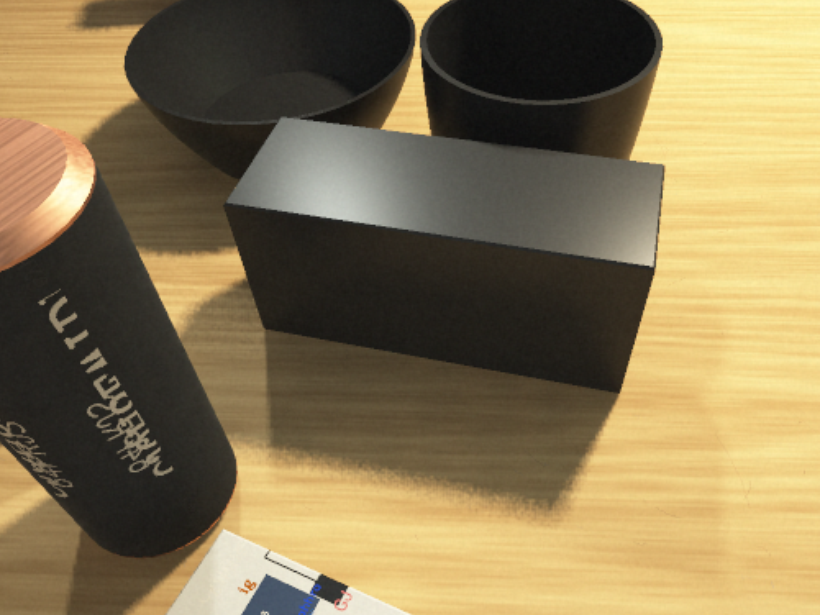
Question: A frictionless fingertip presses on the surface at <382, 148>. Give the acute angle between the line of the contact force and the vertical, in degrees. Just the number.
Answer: 0

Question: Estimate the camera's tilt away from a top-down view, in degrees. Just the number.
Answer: 42

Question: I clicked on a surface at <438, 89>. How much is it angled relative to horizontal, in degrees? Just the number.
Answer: 88

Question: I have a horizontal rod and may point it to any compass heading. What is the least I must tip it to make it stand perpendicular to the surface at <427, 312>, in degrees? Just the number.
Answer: 0

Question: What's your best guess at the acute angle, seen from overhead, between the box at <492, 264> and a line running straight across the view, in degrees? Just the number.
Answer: 16

